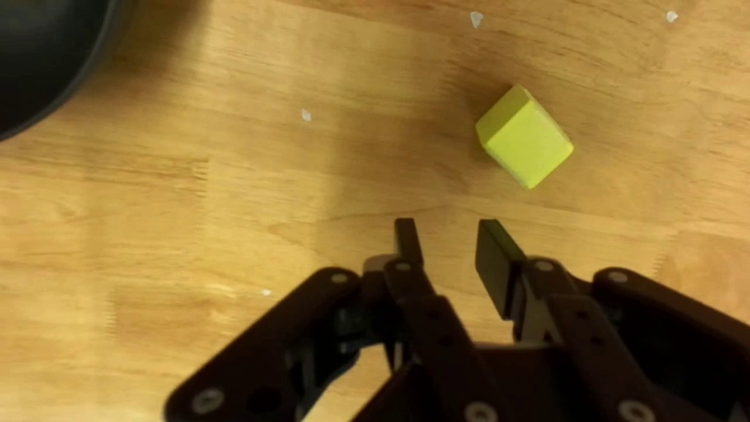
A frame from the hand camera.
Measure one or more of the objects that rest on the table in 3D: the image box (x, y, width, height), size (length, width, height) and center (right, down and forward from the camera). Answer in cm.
yellow cube block: [476, 84, 98, 105], [3.6, 3.0, 3.3], [6.8, -3.7, 20.7] cm

